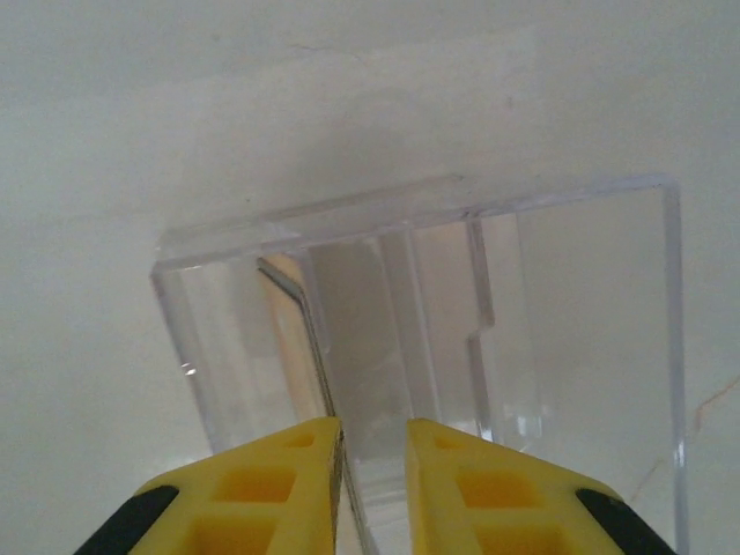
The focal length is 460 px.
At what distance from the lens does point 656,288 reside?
0.146 m

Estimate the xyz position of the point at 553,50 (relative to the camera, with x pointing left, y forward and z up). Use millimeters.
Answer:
(-53, 128, 65)

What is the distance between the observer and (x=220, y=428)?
154 millimetres

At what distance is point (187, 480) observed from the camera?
66mm

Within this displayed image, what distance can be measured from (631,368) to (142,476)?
173 millimetres

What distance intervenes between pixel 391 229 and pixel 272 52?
60 millimetres

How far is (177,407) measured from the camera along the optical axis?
15.2 cm

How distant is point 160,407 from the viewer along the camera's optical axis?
151mm

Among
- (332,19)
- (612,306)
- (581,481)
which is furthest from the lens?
(612,306)

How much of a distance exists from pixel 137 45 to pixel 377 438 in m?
0.141

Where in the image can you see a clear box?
(578,301)

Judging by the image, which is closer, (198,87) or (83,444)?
(198,87)

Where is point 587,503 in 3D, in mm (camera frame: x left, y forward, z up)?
(-30, 61, -30)

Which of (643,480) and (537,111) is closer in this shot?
(537,111)

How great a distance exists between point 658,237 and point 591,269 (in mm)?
23

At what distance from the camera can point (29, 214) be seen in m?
0.135

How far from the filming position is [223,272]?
0.141 meters

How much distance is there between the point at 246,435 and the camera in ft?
0.507
